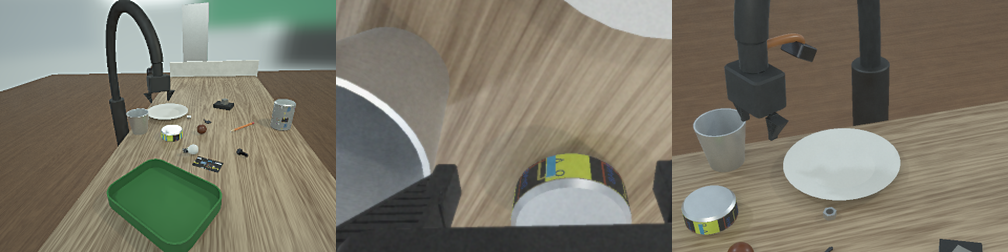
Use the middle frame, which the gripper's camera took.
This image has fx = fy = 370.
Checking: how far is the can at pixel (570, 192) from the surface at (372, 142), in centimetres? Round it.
Estimated: 13 cm.
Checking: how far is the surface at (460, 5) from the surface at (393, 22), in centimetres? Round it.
Estimated: 4 cm.
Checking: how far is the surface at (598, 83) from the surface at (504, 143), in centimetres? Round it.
Estimated: 8 cm.
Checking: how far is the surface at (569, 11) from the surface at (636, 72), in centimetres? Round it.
Estimated: 6 cm.
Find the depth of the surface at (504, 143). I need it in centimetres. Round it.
The camera is 26 cm from the surface at (504, 143).
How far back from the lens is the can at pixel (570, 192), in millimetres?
Estimated at 235 mm.
